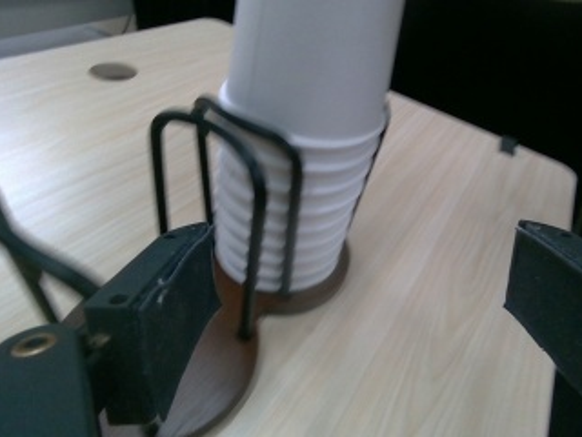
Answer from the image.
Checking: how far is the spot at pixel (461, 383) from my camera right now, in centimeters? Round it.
I'd say 24 cm.

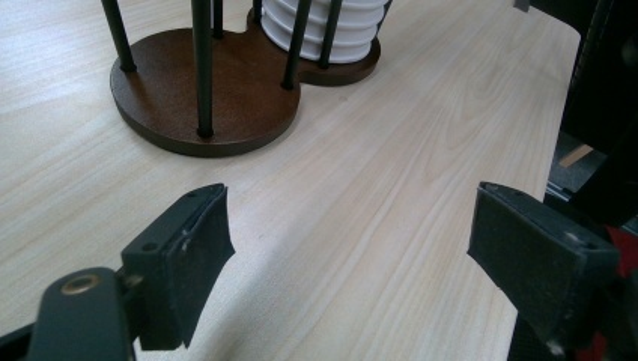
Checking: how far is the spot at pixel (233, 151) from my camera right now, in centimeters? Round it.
I'd say 18 cm.

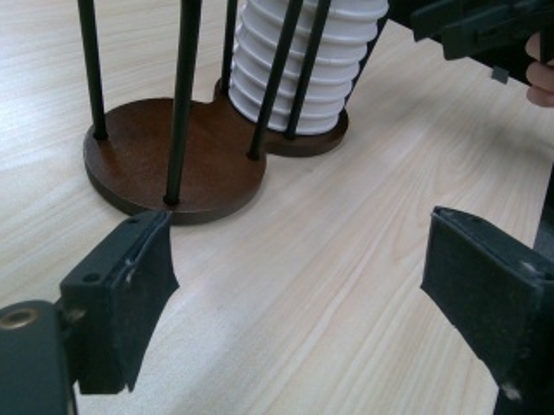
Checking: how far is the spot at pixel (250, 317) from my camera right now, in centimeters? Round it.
I'd say 18 cm.

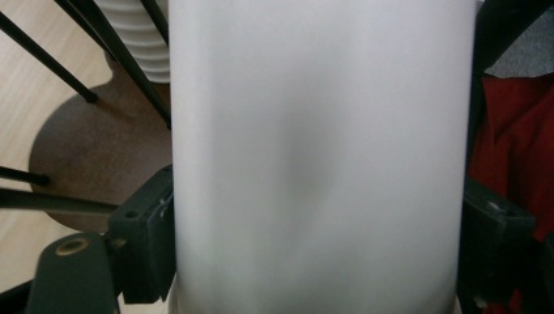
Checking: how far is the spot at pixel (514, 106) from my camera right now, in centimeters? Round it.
I'd say 28 cm.

